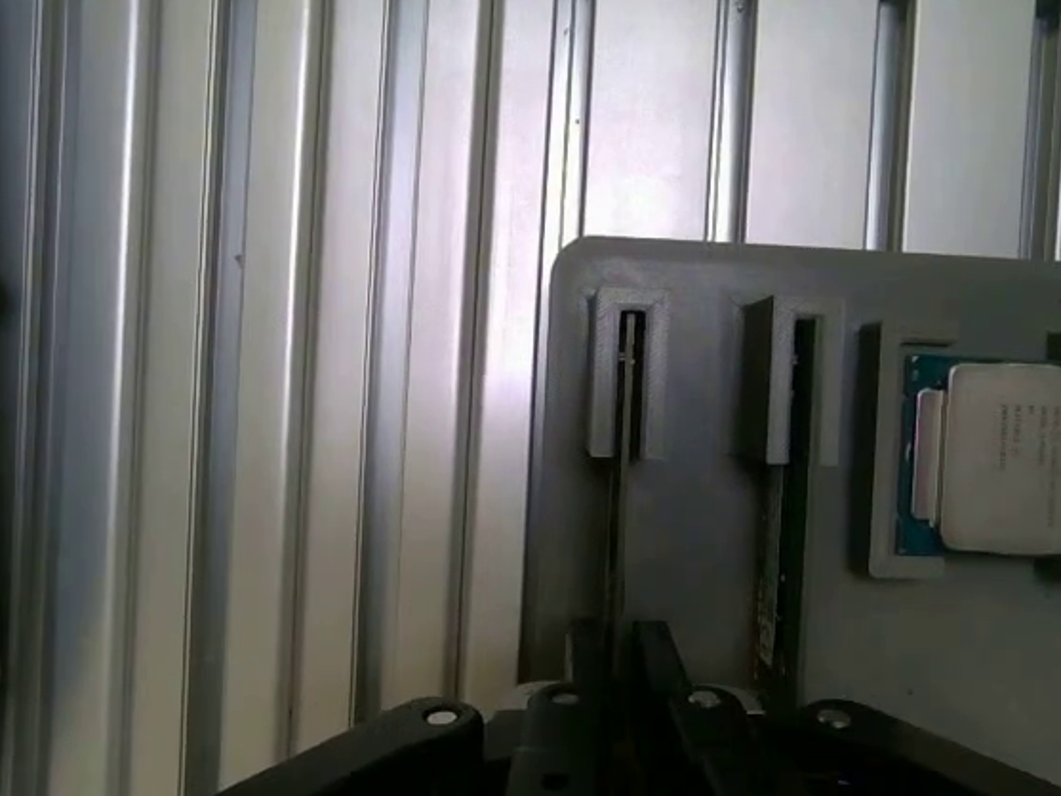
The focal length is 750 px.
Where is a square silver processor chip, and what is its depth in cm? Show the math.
Pixel: (1027, 425)
Edges: (1018, 555), (1031, 365)
Apparent size = sqrt((1031 - 1018)^2 + (555 - 365)^2) = 190 px
True size: about 4.2 cm
Distance from the camera = focal length * true size / apparent size = 750 * 4.2 / 190 = 16.6 cm
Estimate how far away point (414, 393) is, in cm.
18.2
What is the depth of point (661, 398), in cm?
15.3
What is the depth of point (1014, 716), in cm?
18.0
